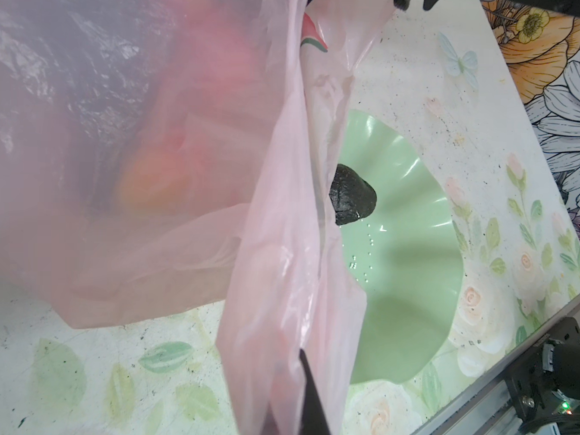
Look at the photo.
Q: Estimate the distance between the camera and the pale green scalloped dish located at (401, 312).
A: 290 mm
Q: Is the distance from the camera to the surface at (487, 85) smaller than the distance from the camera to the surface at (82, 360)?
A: Nope
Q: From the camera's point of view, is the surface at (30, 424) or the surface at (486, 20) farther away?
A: The surface at (486, 20)
